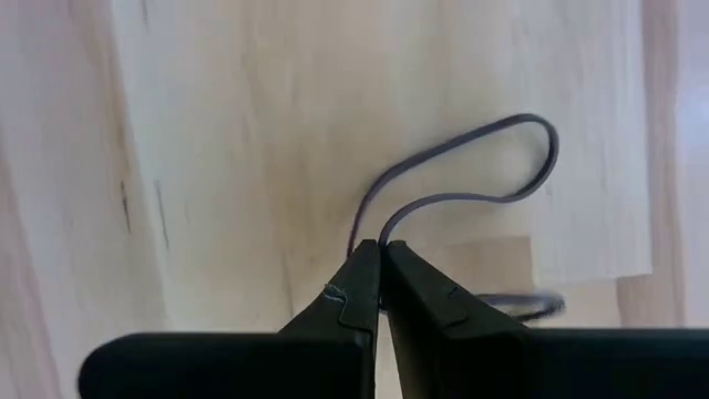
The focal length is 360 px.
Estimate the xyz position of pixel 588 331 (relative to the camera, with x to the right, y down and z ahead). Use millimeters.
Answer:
(24, 14, 36)

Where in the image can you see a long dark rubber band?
(463, 196)

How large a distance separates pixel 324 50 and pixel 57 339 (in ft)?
0.469

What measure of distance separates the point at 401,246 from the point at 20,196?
0.442 feet

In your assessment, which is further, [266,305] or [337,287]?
[266,305]

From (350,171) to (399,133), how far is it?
0.021m

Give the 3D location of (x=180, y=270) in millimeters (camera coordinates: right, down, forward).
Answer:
(-62, 27, 130)

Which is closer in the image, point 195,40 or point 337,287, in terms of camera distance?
point 337,287

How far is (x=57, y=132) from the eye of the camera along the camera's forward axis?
0.409 ft

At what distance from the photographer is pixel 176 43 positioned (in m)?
0.122

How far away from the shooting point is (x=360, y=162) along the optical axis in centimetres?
12.6

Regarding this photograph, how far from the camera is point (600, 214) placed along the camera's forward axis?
12.8 centimetres

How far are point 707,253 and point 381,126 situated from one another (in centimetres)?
12.6

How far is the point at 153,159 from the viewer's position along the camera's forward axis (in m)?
0.126

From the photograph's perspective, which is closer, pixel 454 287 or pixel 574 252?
pixel 454 287

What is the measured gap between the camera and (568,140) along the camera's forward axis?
0.125 metres

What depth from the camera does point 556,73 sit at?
123mm

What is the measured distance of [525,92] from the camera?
0.124m
